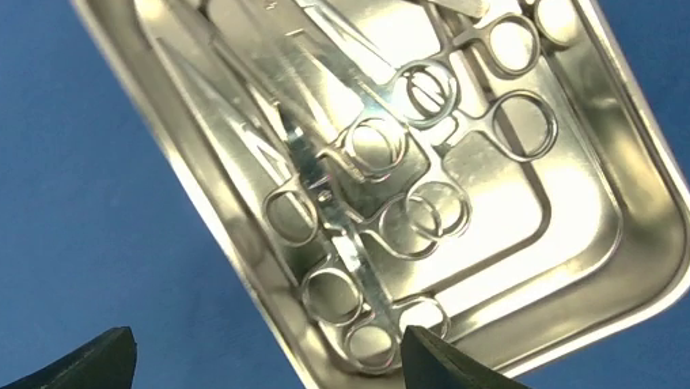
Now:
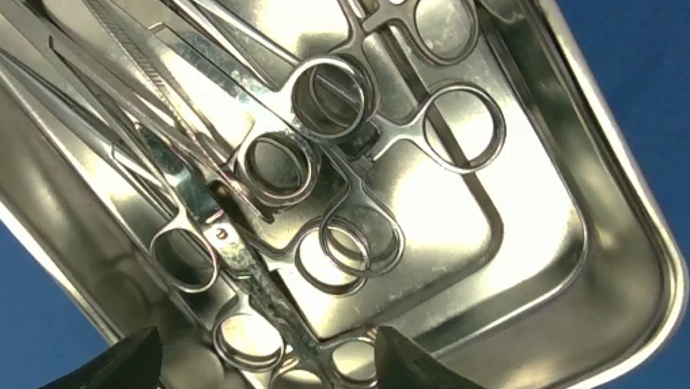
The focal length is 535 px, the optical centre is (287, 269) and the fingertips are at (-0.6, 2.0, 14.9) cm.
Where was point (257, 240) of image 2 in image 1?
[350, 208]
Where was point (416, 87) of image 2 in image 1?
[488, 93]
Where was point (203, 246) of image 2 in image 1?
[305, 208]
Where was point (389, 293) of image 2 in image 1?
[455, 260]
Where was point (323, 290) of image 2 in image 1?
[400, 255]
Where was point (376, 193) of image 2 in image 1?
[452, 173]
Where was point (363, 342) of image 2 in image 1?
[430, 303]
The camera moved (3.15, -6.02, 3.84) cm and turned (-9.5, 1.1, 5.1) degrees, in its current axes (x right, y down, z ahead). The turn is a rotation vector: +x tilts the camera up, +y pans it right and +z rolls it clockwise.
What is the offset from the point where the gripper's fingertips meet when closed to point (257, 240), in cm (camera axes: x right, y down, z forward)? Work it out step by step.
In image 1: (350, 208)
Lens distortion: small
With the camera's turn undone = (350, 208) rotated by (9.5, -1.1, -5.1) degrees = (332, 111)
Parallax in y = 111 - 240 = -129 px
Pixels from centre = 111 - 269 = -158 px
Depth = (focal length * move down - pixels from centre * move ahead) / parallax = (535 * (-6.02) - (-158) * 3.84) / (-129) = (-3220.7 - (-606.72)) / (-129) = -2613.98 / (-129) = 20.3 cm
Right of the camera = (x - centre x) * depth / focal length = (257 - 287) * 20.3 / 535 = -1.1 cm
Down from the camera = (y - centre y) * depth / focal length = (240 - 269) * 20.3 / 535 = -1.1 cm
From the fingertips = (right, down, depth) - fingertips = (-1.1, -1.1, 20.3) - (-0.6, 2.0, 14.9) = (-0.5, -3.1, 5.4) cm
Would the fingertips close on that exact spot? no
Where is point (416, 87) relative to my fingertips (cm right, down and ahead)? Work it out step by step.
In image 1: (488, 93)
Lens distortion: small
With the camera's turn undone = (488, 93) rotated by (9.5, -1.1, -5.1) degrees = (469, -29)
Parallax in y = -29 - 87 = -116 px
Pixels from centre = -29 - 269 = -298 px
Depth = (focal length * move down - pixels from centre * move ahead) / parallax = (535 * (-6.02) - (-298) * 3.84) / (-116) = (-3220.7 - (-1144.32)) / (-116) = -2076.38 / (-116) = 17.9 cm
Right of the camera = (x - centre x) * depth / focal length = (416 - 287) * 17.9 / 535 = 4.3 cm
Down from the camera = (y - centre y) * depth / focal length = (87 - 269) * 17.9 / 535 = -6.1 cm
From the fingertips = (right, down, depth) - fingertips = (4.3, -6.1, 17.9) - (-0.6, 2.0, 14.9) = (4.9, -8.1, 3.0) cm
Would the fingertips close on that exact spot? no
